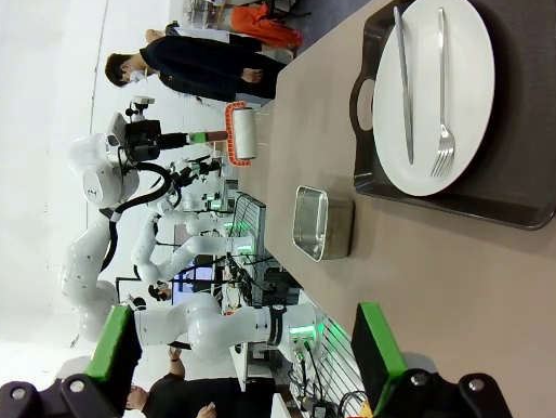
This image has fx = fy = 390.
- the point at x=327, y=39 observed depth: 86 cm
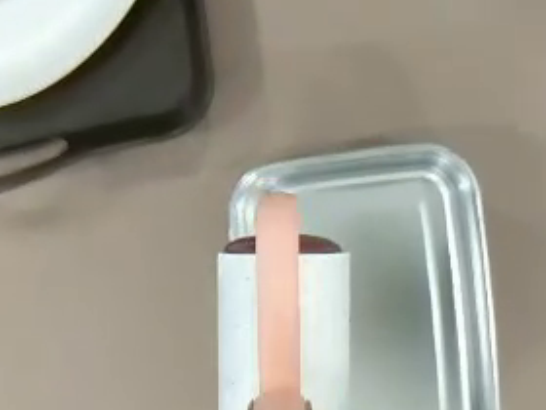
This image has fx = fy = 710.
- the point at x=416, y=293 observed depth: 40 cm
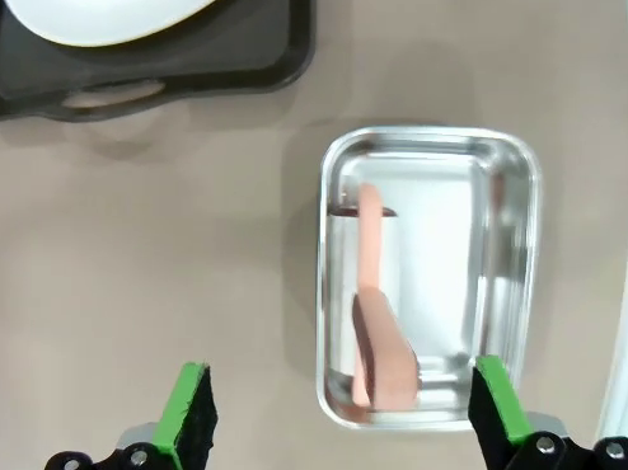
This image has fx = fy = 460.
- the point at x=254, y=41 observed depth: 29 cm
